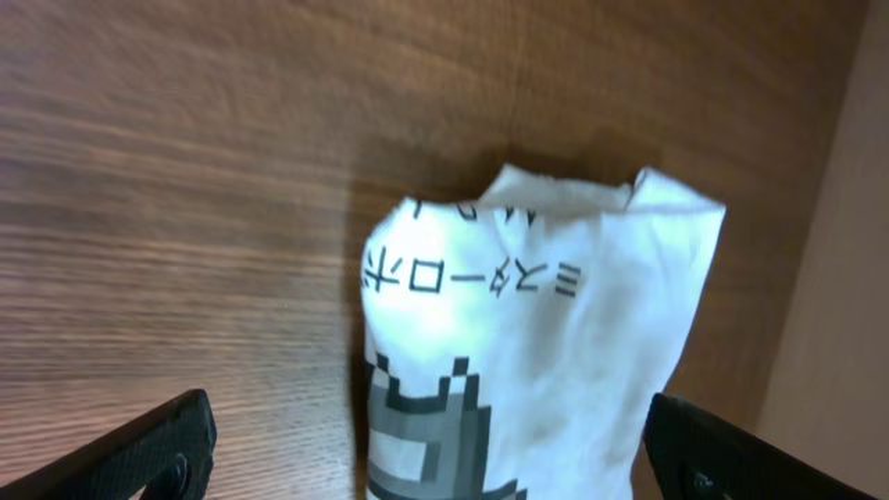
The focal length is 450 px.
**Question:** Is the white printed garment near (532, 285) beyond where the jaws end up after a 1.8 inches advance along their pointing direction?
**Answer:** yes

**Question:** Compared with the jaws, is the white printed garment near (532, 285) on the left or the right?
**Answer:** right

